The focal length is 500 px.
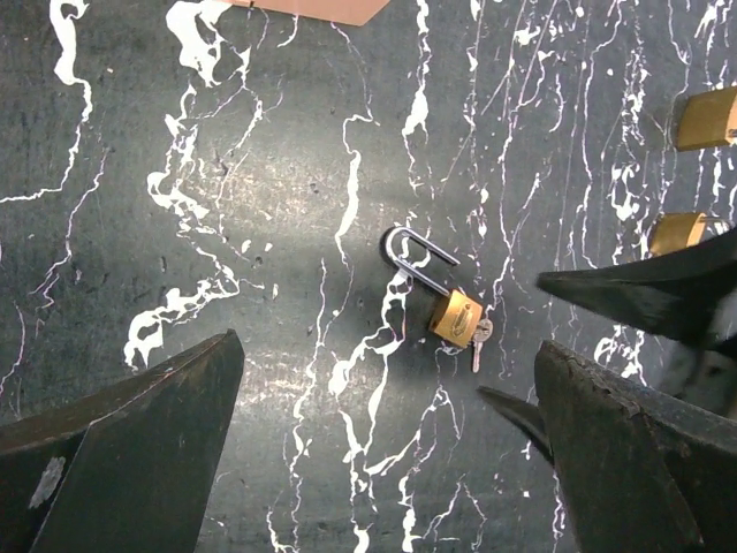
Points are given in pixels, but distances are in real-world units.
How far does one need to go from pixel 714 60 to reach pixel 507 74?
0.226m

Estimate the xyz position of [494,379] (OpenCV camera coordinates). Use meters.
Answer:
(0.087, 0.071, 0.336)

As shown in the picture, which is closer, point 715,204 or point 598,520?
point 598,520

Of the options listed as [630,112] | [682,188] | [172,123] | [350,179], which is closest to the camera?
[172,123]

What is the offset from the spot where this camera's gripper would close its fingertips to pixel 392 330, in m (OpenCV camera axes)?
(0.010, 0.013, 0.152)

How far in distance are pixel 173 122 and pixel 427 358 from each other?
0.195 meters

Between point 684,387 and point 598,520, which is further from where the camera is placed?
point 684,387

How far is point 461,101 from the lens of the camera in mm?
308

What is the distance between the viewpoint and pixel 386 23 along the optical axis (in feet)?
0.934

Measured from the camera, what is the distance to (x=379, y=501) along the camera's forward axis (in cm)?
30.8

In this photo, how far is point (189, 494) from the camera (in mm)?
113

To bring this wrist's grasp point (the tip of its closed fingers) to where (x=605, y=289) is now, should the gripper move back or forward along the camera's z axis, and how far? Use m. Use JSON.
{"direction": "forward", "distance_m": 0.091}

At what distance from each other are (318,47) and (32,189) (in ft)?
0.508

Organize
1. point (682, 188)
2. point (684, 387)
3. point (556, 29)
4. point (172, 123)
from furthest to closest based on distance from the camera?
point (682, 188) > point (556, 29) > point (172, 123) > point (684, 387)

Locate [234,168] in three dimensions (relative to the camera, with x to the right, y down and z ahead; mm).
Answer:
(-68, -55, 258)

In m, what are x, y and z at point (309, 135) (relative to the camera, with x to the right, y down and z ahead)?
(-0.032, -0.076, 0.272)

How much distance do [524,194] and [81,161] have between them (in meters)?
0.258

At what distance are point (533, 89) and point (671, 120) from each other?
14.6 cm

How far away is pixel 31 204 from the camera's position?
22.5 centimetres

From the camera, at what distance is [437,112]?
302 mm

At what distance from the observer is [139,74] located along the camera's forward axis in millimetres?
238

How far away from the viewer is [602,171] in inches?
14.25

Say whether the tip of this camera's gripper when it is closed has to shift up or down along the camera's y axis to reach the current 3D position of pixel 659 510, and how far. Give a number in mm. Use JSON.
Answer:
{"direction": "down", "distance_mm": 18}

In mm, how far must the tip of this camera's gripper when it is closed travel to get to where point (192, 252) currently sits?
143

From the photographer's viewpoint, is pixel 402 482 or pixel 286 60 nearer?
pixel 286 60

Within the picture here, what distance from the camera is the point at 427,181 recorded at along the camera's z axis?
303mm

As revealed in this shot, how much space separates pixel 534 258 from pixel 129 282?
0.824ft
